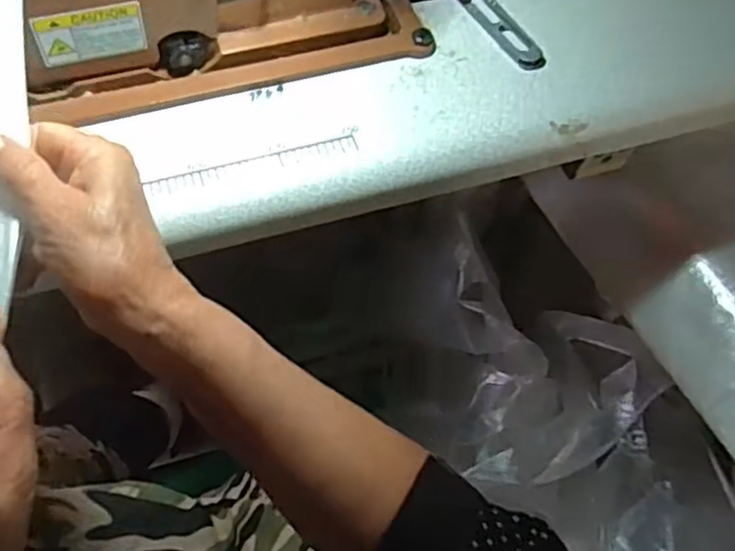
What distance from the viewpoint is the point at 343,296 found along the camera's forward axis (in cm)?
117.1

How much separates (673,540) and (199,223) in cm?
83.0

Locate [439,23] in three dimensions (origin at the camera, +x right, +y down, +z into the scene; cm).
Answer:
(5.1, -18.3, 50.4)

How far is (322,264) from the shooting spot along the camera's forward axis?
3.869 ft

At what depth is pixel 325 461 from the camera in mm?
324

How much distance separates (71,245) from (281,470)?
139mm

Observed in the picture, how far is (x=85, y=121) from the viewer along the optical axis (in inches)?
16.89

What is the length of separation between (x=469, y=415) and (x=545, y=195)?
27.0 centimetres

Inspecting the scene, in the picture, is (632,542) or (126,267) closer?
(126,267)

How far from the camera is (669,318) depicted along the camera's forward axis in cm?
70.8

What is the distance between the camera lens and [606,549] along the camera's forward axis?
0.976 metres

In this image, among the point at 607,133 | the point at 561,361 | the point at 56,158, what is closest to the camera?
the point at 56,158

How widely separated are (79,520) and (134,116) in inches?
13.19

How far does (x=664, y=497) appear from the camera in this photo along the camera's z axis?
1028 mm

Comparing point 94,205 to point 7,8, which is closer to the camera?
point 94,205

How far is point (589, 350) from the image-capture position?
3.203 feet

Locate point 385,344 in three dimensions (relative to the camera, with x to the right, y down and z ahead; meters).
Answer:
(0.024, 0.105, 1.128)

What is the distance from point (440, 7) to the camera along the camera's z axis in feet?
1.679

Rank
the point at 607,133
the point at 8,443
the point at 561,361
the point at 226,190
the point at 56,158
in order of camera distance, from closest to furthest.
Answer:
1. the point at 8,443
2. the point at 56,158
3. the point at 226,190
4. the point at 607,133
5. the point at 561,361

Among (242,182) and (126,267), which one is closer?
(126,267)

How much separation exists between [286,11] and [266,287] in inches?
29.86

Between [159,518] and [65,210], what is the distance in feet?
1.279

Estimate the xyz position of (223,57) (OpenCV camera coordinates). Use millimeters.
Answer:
(-97, -147, 459)
